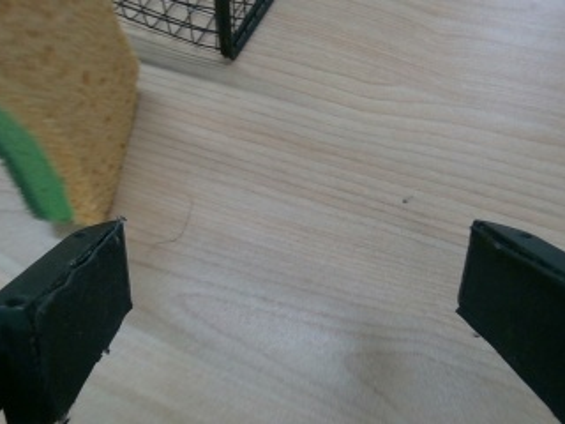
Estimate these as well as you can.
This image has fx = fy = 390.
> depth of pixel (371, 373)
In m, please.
0.125 m
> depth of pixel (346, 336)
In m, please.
0.130 m
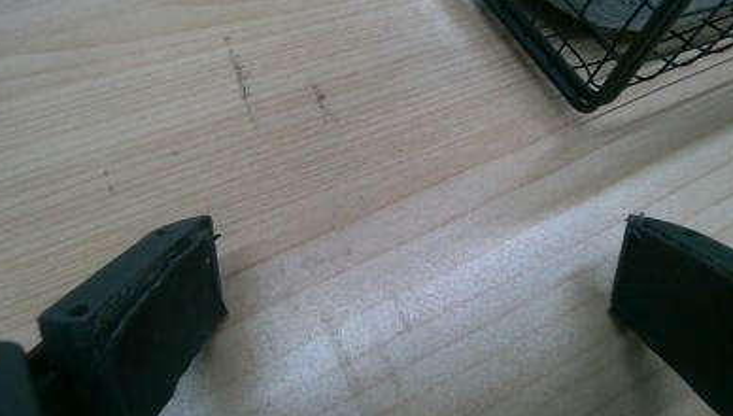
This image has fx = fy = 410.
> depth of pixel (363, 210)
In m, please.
0.110 m
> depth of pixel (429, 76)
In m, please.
0.131 m
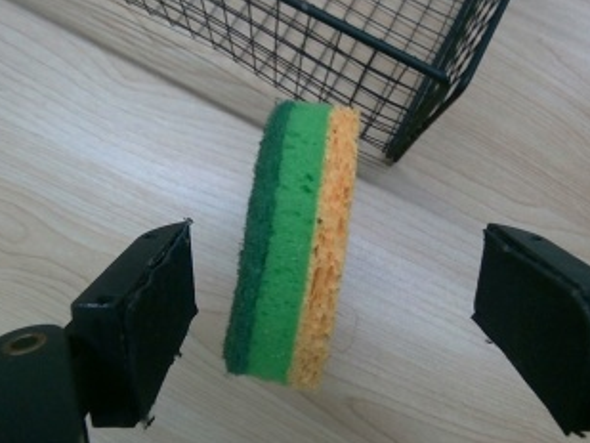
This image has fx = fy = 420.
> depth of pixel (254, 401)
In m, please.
0.189 m
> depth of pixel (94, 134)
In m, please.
0.210 m
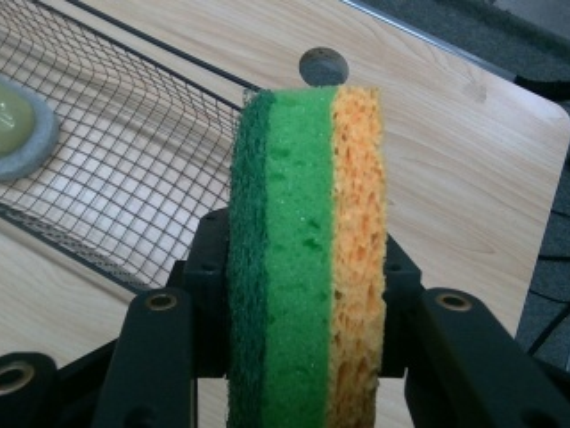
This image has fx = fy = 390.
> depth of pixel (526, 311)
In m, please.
1.022 m
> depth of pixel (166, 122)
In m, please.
0.342 m
